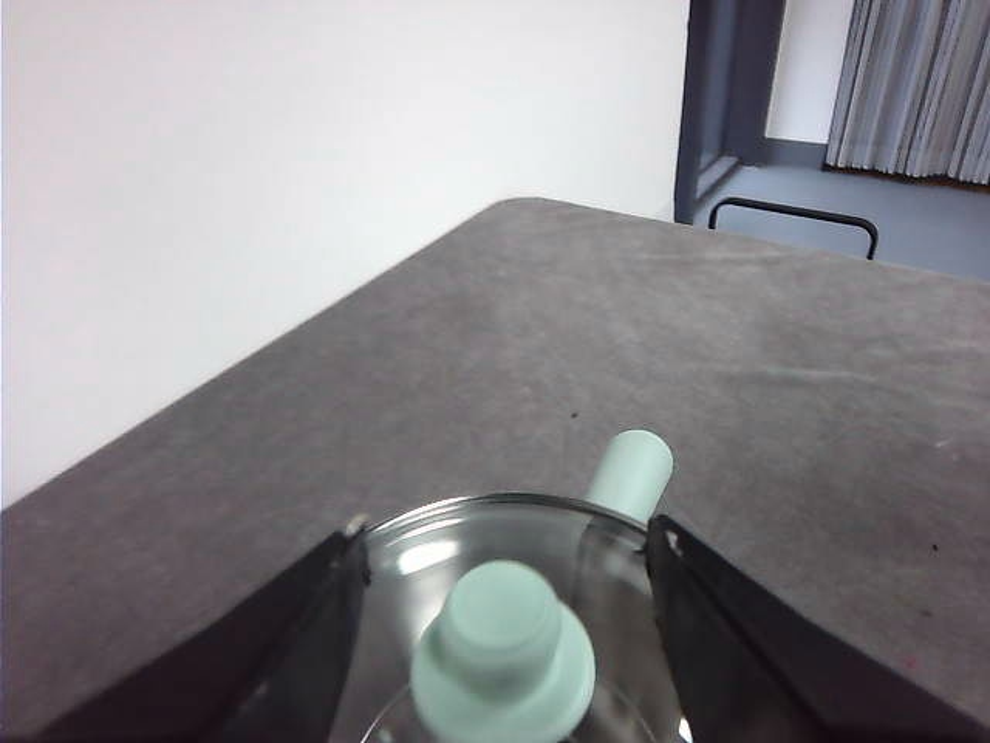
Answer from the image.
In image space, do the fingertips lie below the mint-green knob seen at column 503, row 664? no
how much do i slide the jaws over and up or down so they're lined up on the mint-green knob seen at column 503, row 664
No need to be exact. left: 0 cm / down: 6 cm
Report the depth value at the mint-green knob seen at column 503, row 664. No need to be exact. approx. 17 cm
